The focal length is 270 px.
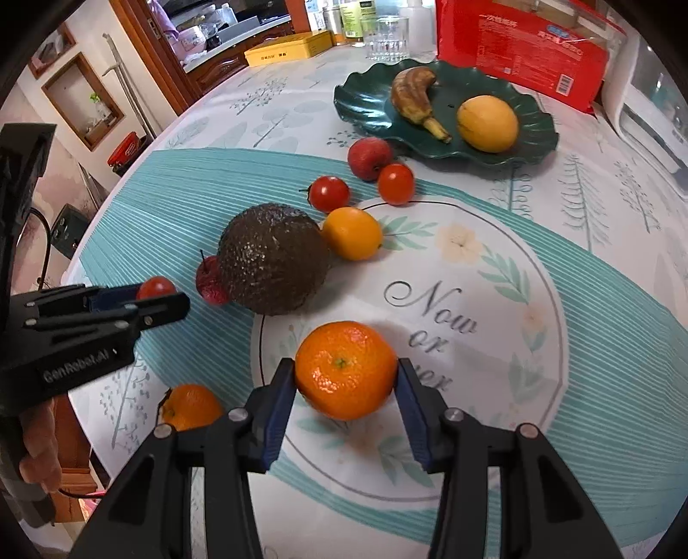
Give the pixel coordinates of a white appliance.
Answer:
(645,112)

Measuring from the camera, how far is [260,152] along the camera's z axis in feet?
0.767

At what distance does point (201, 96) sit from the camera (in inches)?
34.29

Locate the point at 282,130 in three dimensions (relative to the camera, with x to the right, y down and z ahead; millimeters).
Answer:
(-69, -183, 244)

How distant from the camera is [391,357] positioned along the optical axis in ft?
0.357

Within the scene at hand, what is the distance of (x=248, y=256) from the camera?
0.118 meters

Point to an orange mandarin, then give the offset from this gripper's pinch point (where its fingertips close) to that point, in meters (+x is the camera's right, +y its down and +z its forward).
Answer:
(344, 366), offset (-0.001, -0.009, -0.029)

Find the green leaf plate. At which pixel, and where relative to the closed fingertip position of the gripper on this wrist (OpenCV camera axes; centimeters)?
(366, 107), offset (2.1, -23.1, 9.2)

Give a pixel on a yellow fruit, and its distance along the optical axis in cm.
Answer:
(486,124), 15.0 cm

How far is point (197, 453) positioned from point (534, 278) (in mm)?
199

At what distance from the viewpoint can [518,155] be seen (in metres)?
0.157

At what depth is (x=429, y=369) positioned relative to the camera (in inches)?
5.30

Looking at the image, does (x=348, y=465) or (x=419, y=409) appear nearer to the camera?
(x=419, y=409)

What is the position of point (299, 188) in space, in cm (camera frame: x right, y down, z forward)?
(-3.7, -8.8, 20.1)

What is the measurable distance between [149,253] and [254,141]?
6.55 inches

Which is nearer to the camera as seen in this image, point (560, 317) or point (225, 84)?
point (560, 317)

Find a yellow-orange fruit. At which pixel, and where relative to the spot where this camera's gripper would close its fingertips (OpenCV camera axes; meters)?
[353,232], offset (0.004, -0.073, 0.017)

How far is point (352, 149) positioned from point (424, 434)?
183 millimetres

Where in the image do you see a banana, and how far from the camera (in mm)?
(415, 97), 180 mm

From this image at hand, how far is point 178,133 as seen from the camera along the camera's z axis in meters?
0.320

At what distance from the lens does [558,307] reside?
0.132m

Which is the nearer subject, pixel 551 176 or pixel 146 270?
pixel 551 176

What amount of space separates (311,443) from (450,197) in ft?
0.620
